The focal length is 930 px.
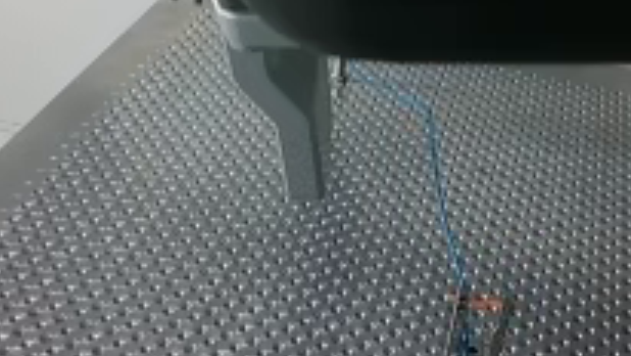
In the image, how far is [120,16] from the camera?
1.821 m

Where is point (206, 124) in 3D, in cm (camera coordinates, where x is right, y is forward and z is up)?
(-10.7, 93.8, 5.3)

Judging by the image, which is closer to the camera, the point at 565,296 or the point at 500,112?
the point at 565,296

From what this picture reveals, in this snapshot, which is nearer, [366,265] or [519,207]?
[366,265]

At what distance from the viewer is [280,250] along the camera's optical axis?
79.0cm

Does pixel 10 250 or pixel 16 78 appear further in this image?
pixel 16 78

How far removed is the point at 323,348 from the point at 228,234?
0.494 feet

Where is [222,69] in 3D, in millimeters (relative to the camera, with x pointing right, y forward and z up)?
(-101, 1026, 119)

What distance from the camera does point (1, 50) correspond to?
195.8 cm

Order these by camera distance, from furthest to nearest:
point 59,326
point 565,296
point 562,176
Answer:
1. point 562,176
2. point 565,296
3. point 59,326

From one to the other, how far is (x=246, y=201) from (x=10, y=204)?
19.5 cm

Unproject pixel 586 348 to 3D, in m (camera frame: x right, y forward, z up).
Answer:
(0.211, 0.715, -0.133)

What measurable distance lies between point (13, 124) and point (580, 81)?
138.8cm

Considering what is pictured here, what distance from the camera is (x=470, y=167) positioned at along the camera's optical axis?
2.955 ft

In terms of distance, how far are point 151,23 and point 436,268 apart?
0.503m

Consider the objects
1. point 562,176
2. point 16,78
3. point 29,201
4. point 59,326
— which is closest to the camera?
point 59,326

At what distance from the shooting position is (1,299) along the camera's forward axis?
28.86 inches

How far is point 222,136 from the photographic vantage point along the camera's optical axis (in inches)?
36.21

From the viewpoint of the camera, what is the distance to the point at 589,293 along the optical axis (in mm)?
765

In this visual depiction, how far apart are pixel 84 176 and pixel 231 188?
129 mm

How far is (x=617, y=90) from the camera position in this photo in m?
1.041

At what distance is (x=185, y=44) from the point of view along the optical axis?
1066mm

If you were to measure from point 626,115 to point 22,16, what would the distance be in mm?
1297
